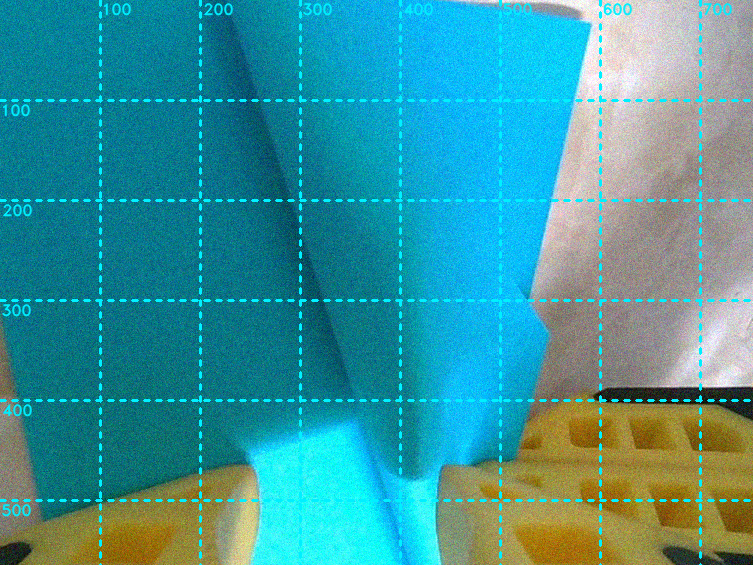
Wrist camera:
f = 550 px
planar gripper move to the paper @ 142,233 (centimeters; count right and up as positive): -2.5, 4.9
